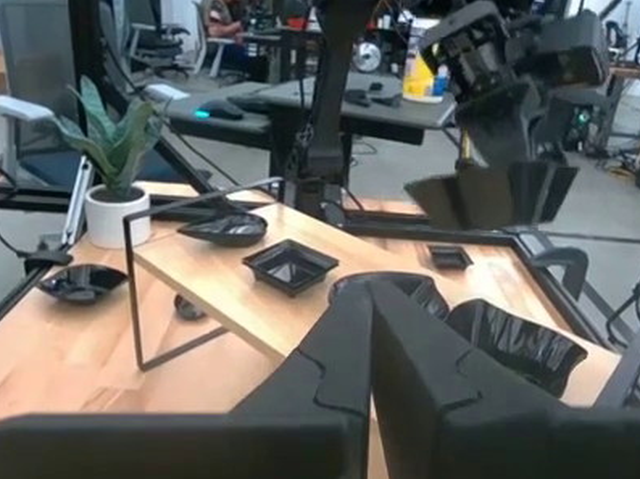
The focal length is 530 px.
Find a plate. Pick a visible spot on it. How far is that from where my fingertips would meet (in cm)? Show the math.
Where the fingertips would meet: pixel (372, 304), depth ~ 10.9 cm
Plate: pixel (495, 197), depth ~ 38.0 cm
Forward = object depth - fingertip depth = 38.0 - 10.9 = 27.1 cm
Right of the fingertips ~ 11.6 cm
Down from the fingertips ~ -3.1 cm
Total distance = sqrt(forward**2 + right**2 + down**2) = sqrt(27.1**2 + 11.6**2 + (-3.1)**2) = 29.6 cm
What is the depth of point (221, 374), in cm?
55.9
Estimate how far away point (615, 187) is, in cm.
388.6
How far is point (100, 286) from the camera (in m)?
0.658
